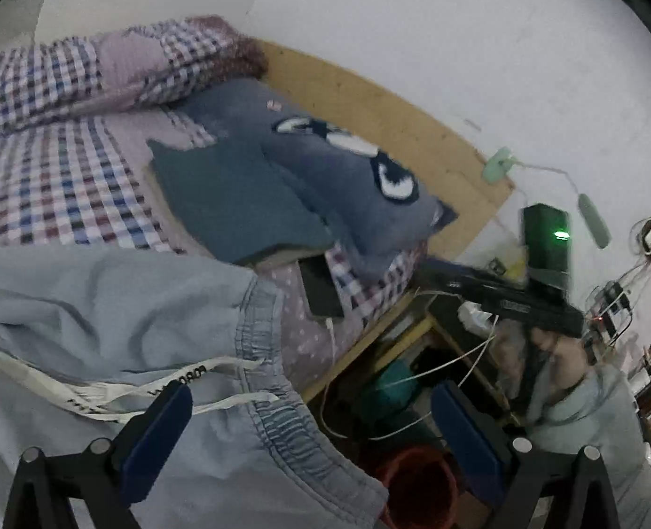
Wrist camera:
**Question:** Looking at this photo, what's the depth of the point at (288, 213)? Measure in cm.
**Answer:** 58.3 cm

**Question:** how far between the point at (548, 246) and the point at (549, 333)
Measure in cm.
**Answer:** 8.6 cm

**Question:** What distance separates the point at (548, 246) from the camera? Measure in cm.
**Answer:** 22.3 cm

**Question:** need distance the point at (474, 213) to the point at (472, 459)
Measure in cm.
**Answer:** 87.5 cm

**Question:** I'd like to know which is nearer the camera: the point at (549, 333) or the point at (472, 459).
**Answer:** the point at (472, 459)

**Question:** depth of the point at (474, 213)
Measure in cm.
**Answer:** 80.8 cm

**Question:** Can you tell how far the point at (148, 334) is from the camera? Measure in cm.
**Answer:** 28.6 cm

